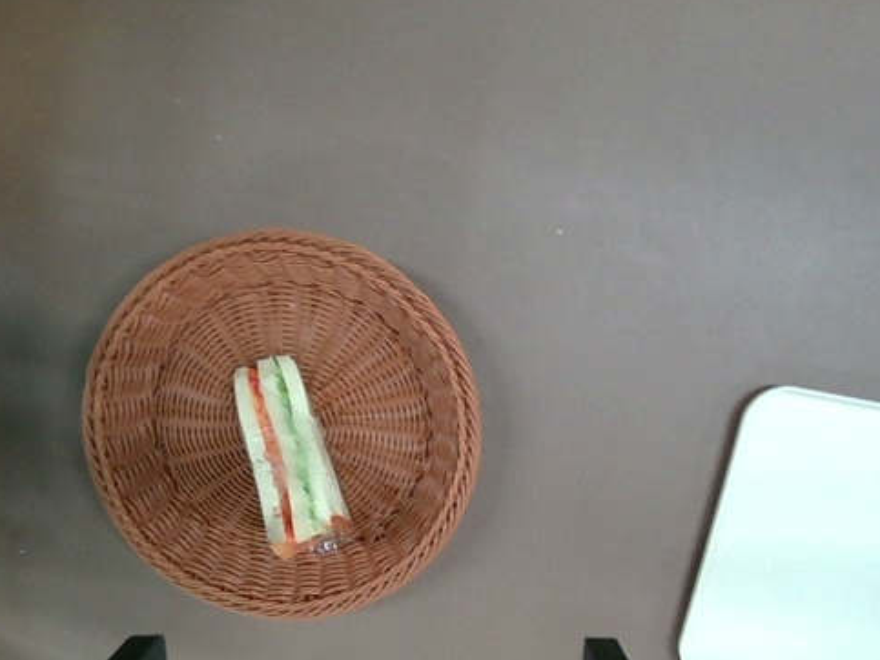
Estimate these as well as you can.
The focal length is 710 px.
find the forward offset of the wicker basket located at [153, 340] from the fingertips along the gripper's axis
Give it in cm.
About 38.4 centimeters.
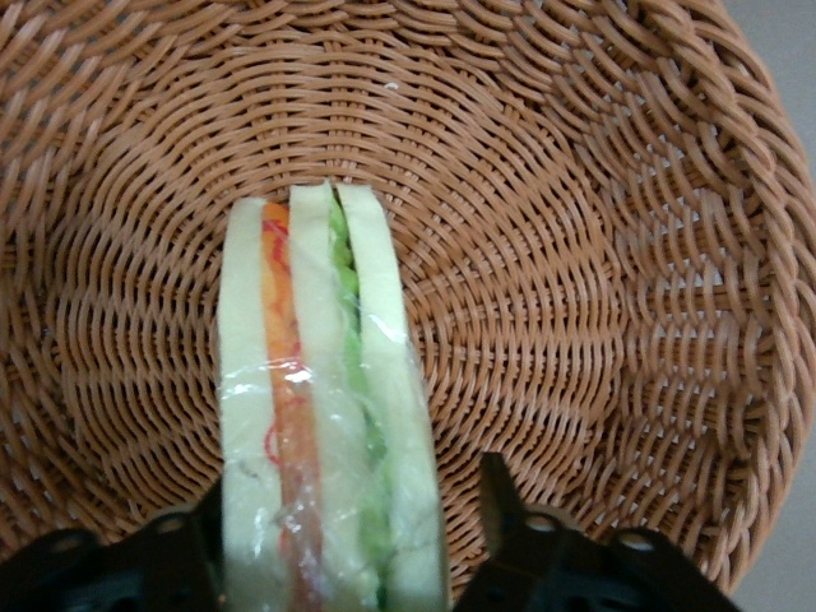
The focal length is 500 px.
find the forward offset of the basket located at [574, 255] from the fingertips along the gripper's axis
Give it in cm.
About 2.8 centimeters.
